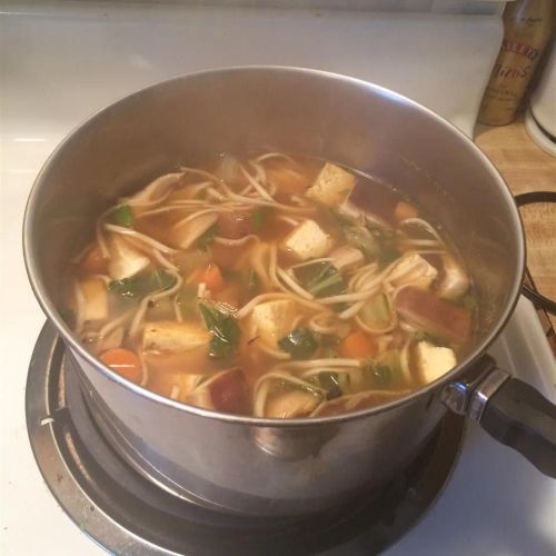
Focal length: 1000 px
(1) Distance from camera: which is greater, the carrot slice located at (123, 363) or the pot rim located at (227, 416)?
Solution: carrot slice
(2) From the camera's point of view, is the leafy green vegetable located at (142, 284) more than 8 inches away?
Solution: yes
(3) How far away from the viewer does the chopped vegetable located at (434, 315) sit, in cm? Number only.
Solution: 49.0
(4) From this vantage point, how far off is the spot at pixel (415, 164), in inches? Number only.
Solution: 20.2
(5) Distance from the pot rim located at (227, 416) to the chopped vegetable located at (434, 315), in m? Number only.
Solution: 0.175
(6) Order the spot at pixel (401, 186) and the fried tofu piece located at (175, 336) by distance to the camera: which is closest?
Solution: fried tofu piece located at (175, 336)
